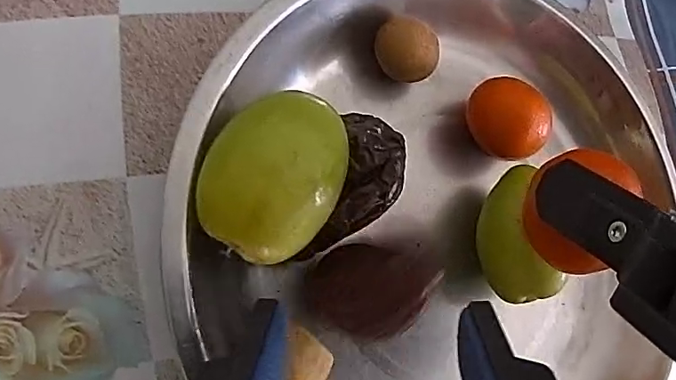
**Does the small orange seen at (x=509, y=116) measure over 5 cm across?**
No.

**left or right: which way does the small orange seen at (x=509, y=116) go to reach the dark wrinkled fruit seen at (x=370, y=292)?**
left

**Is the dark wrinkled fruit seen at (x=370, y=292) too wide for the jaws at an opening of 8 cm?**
No.

